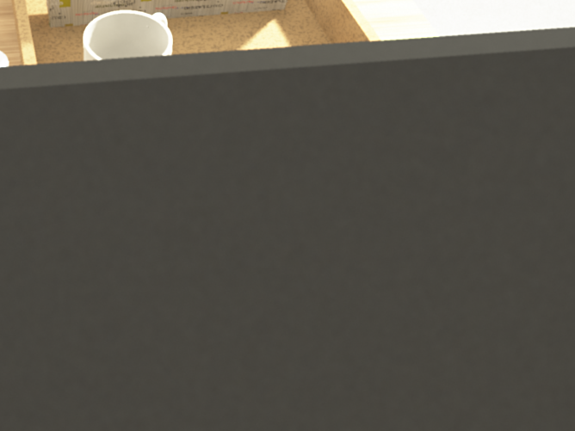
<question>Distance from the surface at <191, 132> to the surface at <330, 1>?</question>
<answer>From the surface at <330, 1> to the surface at <191, 132> it is 34.7 in.</answer>
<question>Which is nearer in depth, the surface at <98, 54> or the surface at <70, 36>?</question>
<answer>Comparing how far the surface at <98, 54> and the surface at <70, 36> are from the camera, the nearer is the surface at <98, 54>.</answer>
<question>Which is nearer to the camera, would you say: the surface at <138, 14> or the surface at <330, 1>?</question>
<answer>The surface at <138, 14> and the surface at <330, 1> differ in depth, and the closer of them is the surface at <138, 14>.</answer>
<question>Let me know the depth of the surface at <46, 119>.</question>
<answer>The surface at <46, 119> sits 18.5 in from the camera.</answer>
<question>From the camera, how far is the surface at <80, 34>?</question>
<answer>The camera sees the surface at <80, 34> at a depth of 52.7 in.</answer>
